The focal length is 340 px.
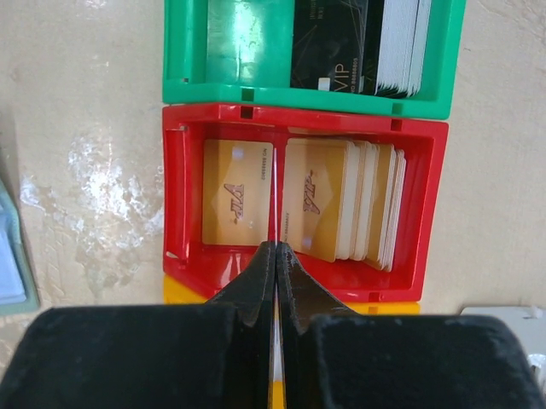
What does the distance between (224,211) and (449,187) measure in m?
0.202

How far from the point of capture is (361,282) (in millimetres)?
232

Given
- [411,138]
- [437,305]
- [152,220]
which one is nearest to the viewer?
[411,138]

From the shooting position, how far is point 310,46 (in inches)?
9.81

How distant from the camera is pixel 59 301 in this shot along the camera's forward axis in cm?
27.5

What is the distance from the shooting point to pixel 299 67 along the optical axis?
0.838ft

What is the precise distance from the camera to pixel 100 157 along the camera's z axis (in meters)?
0.256

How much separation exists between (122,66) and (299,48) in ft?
0.433

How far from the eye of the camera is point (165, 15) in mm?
212

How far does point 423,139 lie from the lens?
8.27 inches

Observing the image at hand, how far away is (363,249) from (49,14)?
0.280 meters

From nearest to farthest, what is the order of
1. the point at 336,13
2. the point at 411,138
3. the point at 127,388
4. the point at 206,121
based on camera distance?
the point at 127,388 → the point at 206,121 → the point at 411,138 → the point at 336,13

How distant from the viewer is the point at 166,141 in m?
0.225

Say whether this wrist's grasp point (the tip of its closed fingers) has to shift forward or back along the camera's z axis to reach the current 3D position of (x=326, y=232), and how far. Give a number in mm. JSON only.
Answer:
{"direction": "forward", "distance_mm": 106}

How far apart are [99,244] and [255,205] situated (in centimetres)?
13.0

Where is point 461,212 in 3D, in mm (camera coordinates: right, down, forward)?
(169, 3, 310)

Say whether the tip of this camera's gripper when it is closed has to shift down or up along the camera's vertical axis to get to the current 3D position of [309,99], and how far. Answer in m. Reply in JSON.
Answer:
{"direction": "up", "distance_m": 0.081}

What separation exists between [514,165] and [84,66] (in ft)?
1.215

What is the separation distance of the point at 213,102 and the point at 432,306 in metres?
0.278

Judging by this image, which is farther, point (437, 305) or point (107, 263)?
point (437, 305)

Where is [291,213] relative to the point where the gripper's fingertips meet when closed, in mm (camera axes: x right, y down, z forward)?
(11, -15, 125)

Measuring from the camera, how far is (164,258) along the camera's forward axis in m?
0.243

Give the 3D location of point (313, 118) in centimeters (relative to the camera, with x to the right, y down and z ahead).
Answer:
(1.9, -5.2, 19.3)

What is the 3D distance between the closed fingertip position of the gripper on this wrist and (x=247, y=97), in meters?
0.090

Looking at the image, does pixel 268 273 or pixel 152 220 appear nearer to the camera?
pixel 268 273

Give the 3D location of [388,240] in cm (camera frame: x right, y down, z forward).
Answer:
(7.9, 2.3, 24.3)

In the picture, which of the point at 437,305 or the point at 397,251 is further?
the point at 437,305
